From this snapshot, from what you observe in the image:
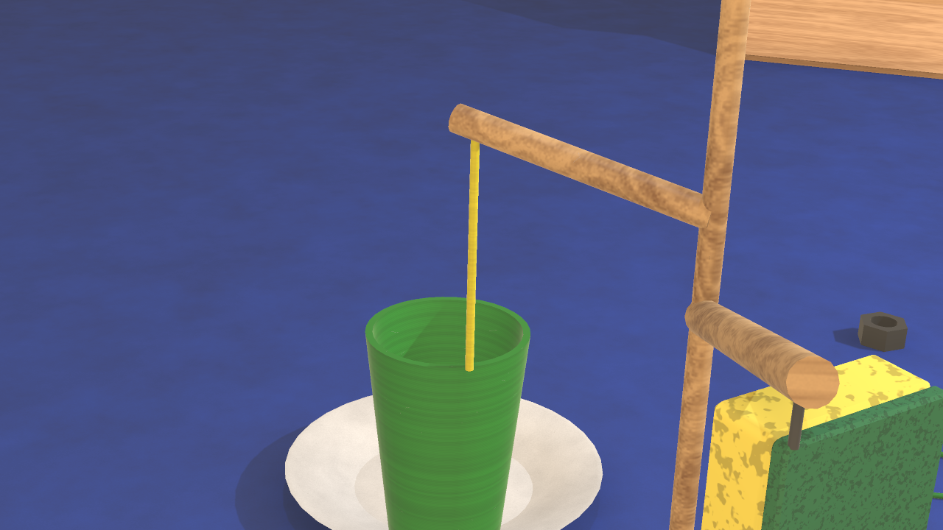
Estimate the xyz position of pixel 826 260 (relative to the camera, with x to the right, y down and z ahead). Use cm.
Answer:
(31.5, -0.4, 112.0)

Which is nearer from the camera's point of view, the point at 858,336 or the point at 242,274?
the point at 858,336

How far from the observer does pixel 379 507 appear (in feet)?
2.412

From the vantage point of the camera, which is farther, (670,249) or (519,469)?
(670,249)

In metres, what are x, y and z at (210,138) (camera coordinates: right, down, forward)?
(-0.292, -0.141, 1.414)

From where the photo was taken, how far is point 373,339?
512mm

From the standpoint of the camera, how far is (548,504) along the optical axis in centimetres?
73.2

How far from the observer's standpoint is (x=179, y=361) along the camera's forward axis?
910 millimetres

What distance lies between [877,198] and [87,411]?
0.815 meters

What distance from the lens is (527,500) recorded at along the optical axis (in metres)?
0.746

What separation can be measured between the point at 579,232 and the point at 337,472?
47.2 centimetres

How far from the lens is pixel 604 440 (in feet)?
2.691

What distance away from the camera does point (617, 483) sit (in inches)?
30.44

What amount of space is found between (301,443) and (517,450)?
0.135 m

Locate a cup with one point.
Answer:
(446, 411)

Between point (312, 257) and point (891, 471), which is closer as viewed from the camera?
point (891, 471)

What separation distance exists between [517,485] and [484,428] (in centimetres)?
26.1

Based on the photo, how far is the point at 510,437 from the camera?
52.7 cm
